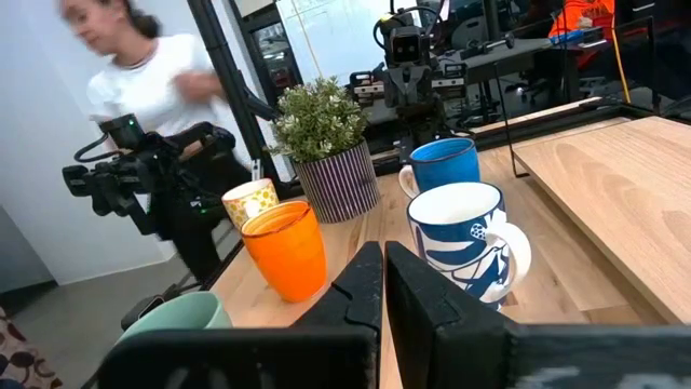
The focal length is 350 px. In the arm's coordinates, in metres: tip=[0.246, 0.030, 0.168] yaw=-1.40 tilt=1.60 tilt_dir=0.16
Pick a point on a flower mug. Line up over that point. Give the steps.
Flower mug: pixel (464, 243)
Spot straight below the gripper: below the picture
Error right in the picture ≈ 0.055 m
Error up in the picture ≈ 0.156 m
Picture right, in the arm's axes = (cos(yaw), sin(yaw)) = (cos(-1.40), sin(-1.40)) = (0.170, -0.985)
Picture up, in the arm's axes = (-sin(yaw), cos(yaw)) = (0.985, 0.170)
Move = error right × picture right + error up × picture up = 0.055 × (0.170, -0.985) + 0.156 × (0.985, 0.170) = (0.163, -0.028) m
Target = tip + move = (0.246, 0.030) + (0.163, -0.028) = (0.409, 0.002) m
Length of the move = √(0.163² + (-0.028)²) = 0.165 m
Already lined up (within 0.02 m)? 0.165 ≥ 0.02, so no
